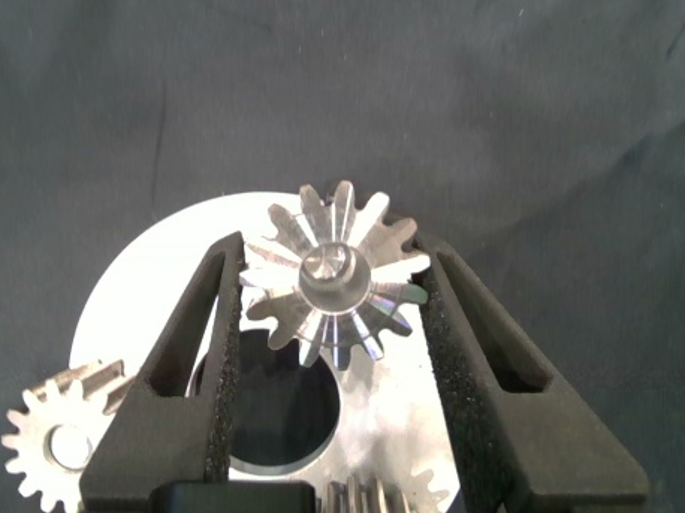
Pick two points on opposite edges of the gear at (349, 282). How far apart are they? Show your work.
True size ≈ 3.4 cm
Opposite edges: (260, 239), (399, 306)
Size in pixels = √((399 - 260)² + (306 - 239)²) = 154 px
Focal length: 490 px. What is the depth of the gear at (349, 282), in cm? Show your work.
Depth = focal length × true size / size in pixels = 490 × 3.4 / 154 = 10.8 cm
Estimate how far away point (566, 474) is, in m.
0.064
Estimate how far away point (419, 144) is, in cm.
15.6
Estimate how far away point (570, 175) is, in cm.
15.1
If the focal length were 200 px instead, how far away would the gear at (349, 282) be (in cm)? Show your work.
Depth = focal length × true size / size in pixels = 200 × 3.4 / 154 = 4.4 cm
